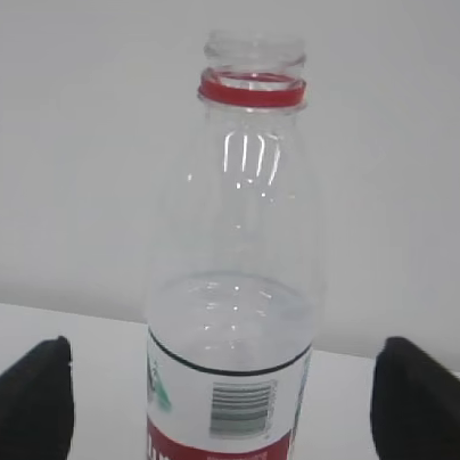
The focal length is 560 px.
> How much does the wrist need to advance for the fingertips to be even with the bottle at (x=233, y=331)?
Around 53mm
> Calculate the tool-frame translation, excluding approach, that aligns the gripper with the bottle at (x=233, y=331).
Right 6mm, then down 28mm
